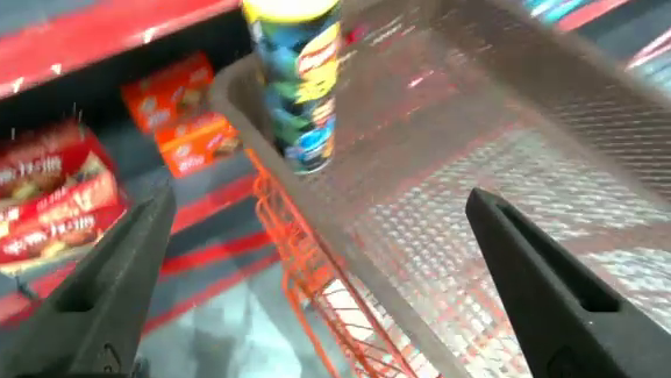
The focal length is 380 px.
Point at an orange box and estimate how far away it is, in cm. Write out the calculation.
Location: (199, 141)
Opposite edges: (189, 119), (207, 164)
Span in pixels = √((207 − 189)² + (164 − 119)²) = 48 px
Physical span ≈ 8.9 cm
Depth = focal length × physical span / span in pixels = 380 × 8.9 / 48 = 70.5 cm
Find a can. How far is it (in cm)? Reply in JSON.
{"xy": [294, 25], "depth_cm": 21.8}
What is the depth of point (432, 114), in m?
0.410
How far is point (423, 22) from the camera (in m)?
0.438
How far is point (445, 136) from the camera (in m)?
0.398
